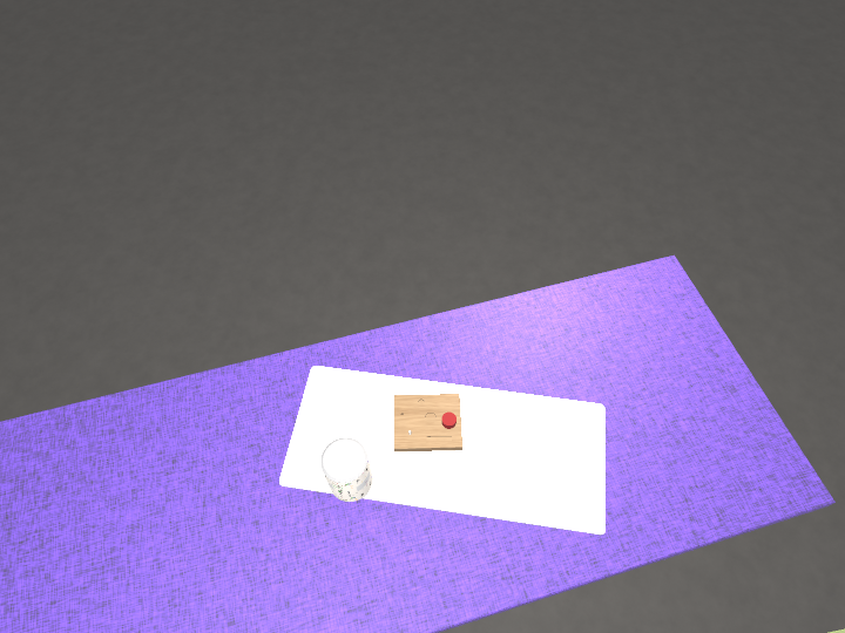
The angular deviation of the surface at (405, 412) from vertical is 89 deg.
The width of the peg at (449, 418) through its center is 1in.
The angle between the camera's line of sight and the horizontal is 57 deg.
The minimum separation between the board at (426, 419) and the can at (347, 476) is 2in.
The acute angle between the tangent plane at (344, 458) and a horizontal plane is 0 deg.
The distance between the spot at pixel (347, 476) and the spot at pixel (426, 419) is 8in.
